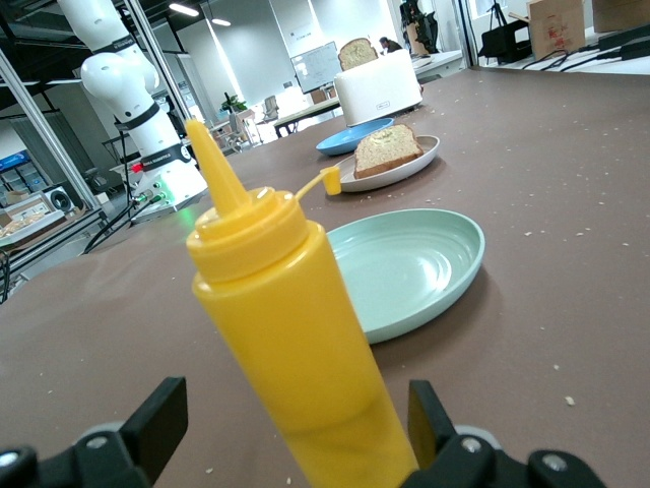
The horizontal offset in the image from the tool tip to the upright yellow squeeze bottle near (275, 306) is 0.4 cm to the left.
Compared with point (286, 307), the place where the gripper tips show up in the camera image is lower.
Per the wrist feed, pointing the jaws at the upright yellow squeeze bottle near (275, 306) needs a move up.
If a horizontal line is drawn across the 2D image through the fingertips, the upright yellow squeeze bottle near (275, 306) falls above it.
